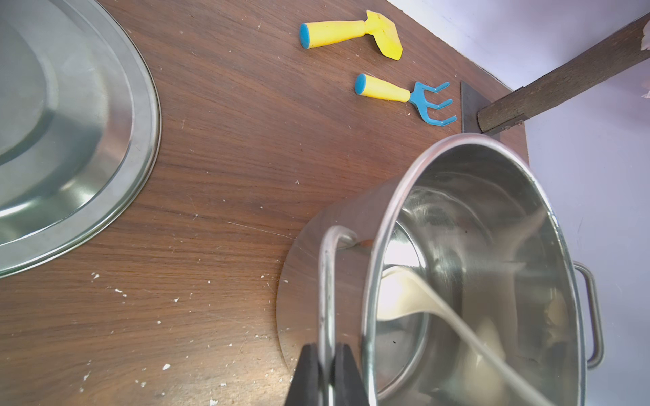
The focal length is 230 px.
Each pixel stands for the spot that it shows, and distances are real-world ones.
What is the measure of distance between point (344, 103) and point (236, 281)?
278mm

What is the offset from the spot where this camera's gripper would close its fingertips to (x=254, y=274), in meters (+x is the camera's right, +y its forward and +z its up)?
(-0.079, 0.160, -0.008)

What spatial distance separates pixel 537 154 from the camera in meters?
0.652

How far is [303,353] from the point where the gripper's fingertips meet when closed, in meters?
0.014

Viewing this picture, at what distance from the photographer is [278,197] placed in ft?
0.920

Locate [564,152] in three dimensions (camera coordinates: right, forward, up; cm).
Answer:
(63.8, 60.5, 16.5)

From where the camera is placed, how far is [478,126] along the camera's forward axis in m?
0.509

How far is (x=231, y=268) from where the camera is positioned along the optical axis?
0.805ft

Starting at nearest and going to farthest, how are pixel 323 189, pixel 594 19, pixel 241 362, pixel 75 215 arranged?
1. pixel 75 215
2. pixel 241 362
3. pixel 323 189
4. pixel 594 19

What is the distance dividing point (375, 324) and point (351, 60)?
1.244 ft

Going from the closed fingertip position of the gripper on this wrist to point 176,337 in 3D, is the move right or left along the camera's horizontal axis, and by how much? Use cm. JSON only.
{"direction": "left", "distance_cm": 14.0}

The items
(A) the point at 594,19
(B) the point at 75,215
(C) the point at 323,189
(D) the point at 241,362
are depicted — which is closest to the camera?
(B) the point at 75,215

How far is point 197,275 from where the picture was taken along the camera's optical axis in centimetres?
22.9

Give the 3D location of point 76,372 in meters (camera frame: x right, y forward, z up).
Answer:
(-0.198, 0.179, -0.113)

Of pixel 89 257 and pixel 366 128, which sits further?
pixel 366 128

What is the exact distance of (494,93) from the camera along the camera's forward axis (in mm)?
580

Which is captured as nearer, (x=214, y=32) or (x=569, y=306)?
(x=569, y=306)

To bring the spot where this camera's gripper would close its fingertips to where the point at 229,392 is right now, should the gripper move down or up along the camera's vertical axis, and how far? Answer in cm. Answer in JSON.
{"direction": "down", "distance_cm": 11.1}

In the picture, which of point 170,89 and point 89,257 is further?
point 170,89

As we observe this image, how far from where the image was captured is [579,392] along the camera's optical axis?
0.622 feet

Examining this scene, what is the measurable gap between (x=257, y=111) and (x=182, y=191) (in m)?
0.127

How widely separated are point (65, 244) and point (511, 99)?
67.9cm

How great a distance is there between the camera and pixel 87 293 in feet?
0.623

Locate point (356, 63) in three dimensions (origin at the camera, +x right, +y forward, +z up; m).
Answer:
(0.052, 0.367, 0.235)

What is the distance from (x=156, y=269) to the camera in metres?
0.215

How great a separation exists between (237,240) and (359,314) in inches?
7.12

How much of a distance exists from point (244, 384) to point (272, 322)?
0.059 m
